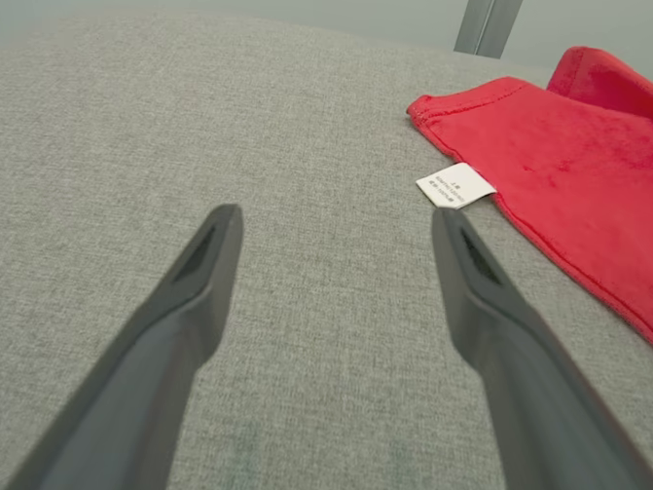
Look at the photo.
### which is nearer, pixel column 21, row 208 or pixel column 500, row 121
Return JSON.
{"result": "pixel column 21, row 208"}

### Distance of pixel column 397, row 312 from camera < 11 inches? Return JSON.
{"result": true}

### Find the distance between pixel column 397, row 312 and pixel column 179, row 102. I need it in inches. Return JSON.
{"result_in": 7.1}

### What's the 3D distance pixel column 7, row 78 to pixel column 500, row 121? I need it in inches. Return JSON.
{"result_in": 12.1}

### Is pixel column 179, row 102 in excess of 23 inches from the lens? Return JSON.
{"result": false}

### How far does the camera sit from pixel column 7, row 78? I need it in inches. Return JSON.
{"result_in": 11.4}

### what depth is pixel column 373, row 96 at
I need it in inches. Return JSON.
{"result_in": 11.9}

